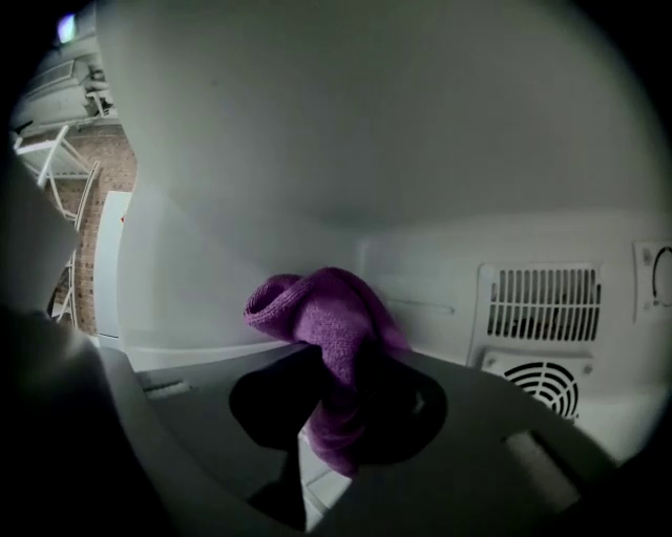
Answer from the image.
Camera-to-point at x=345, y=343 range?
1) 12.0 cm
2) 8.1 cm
2) 8.1 cm
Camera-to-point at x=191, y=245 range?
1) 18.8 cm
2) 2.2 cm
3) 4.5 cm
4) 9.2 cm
4) 9.2 cm
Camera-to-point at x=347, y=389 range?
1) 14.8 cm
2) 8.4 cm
2) 8.4 cm
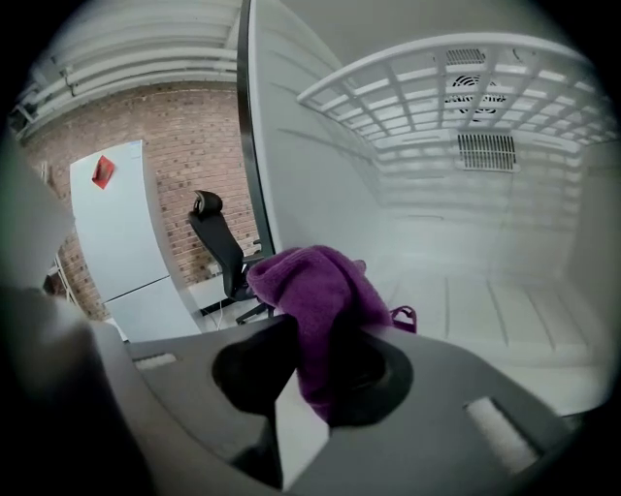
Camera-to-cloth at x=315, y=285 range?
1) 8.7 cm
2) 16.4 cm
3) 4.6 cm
1) 8.7 cm
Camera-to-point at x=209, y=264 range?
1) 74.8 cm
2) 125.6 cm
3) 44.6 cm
2) 125.6 cm
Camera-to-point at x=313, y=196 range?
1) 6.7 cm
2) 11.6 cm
2) 11.6 cm
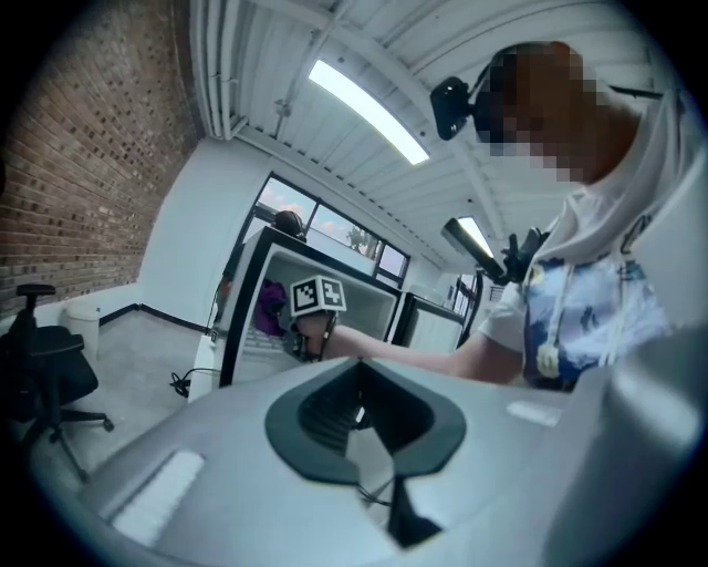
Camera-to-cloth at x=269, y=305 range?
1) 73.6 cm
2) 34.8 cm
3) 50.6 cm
2) 34.8 cm
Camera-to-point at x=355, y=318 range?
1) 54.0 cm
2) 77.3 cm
1) 54.0 cm
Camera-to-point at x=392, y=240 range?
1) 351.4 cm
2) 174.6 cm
1) 351.4 cm
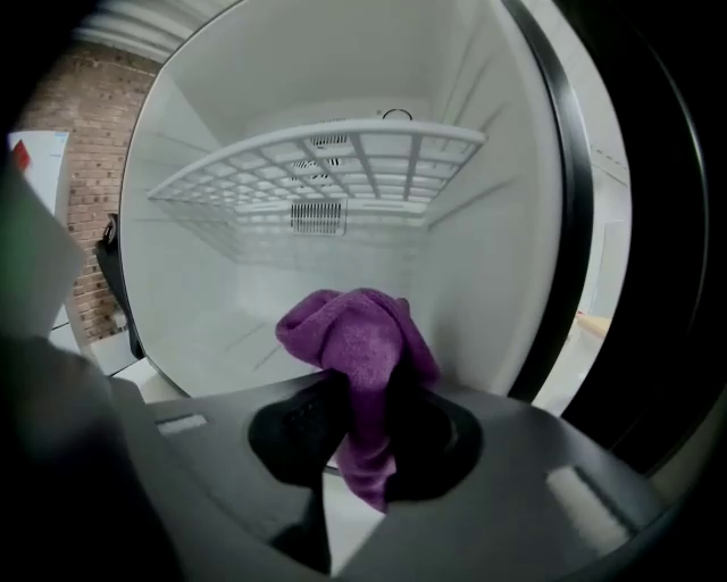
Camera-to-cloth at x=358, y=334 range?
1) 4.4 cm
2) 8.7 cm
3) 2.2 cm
2) 8.7 cm
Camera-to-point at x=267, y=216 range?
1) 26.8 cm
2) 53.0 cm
1) 26.8 cm
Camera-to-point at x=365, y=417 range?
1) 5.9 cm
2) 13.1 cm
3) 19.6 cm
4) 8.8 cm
4) 8.8 cm
